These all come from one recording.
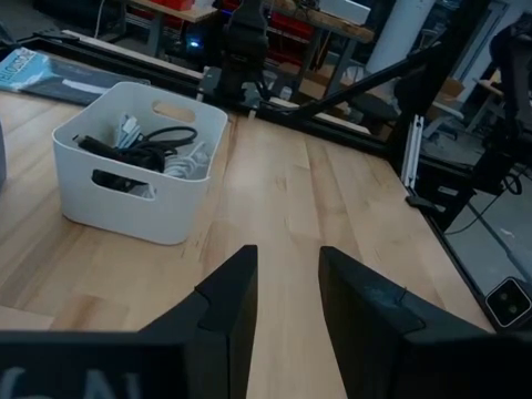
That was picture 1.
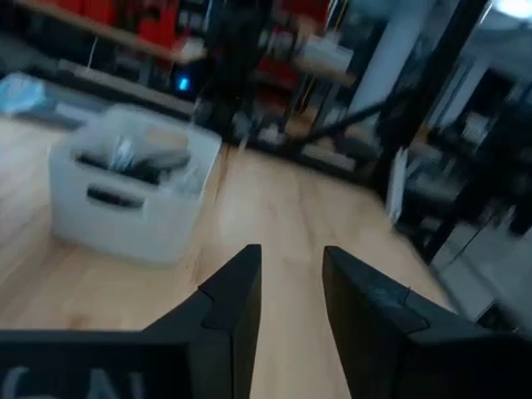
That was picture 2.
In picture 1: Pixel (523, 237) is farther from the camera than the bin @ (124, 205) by 85.5 inches.
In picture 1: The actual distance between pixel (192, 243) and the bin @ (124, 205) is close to 3.1 inches.
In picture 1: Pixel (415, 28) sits 126.2 inches from the camera.
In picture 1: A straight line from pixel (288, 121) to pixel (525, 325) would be 19.7 inches long.
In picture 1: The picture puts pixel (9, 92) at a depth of 18.8 inches.
